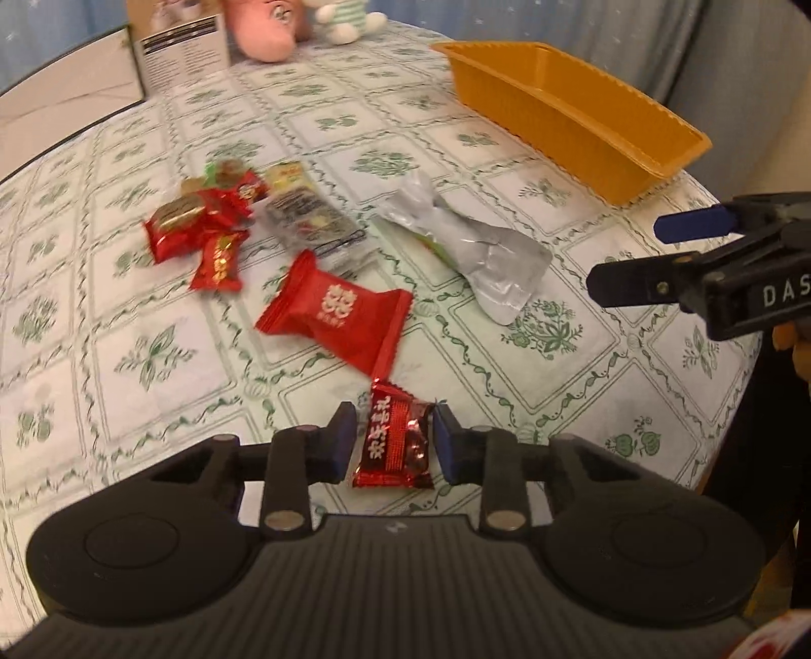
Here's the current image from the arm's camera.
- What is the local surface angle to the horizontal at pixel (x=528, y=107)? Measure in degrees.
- 69 degrees
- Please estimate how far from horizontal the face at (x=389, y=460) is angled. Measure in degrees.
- 11 degrees
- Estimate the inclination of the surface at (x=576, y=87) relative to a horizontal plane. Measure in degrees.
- 76 degrees
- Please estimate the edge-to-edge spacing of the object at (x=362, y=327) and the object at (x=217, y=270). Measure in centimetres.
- 3 centimeters
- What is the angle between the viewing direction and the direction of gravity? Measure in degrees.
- 32 degrees
